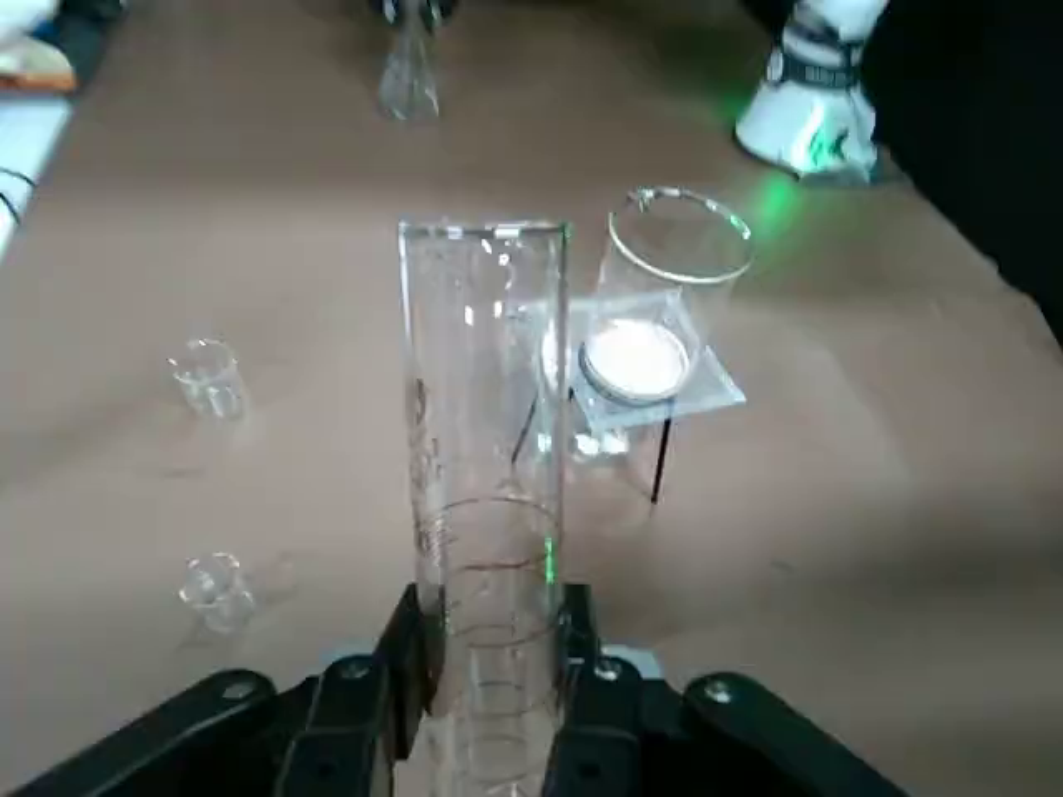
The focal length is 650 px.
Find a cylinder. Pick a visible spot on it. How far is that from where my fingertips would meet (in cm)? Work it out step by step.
Where the fingertips would meet: at (500, 616), depth ~ 15.6 cm
Cylinder: at (485, 289), depth ~ 11.5 cm
Ahead = object depth - fingertip depth = 11.5 - 15.6 = -4.1 cm
Right of the fingertips ~ 0.0 cm
Down from the fingertips ~ -7.2 cm
Distance = sqrt(ahead**2 + right**2 + down**2) = sqrt((-4.1)**2 + 0.0**2 + (-7.2)**2) = 8.3 cm
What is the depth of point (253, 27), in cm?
103.4
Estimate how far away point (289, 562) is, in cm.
49.1
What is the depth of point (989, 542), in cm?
58.5
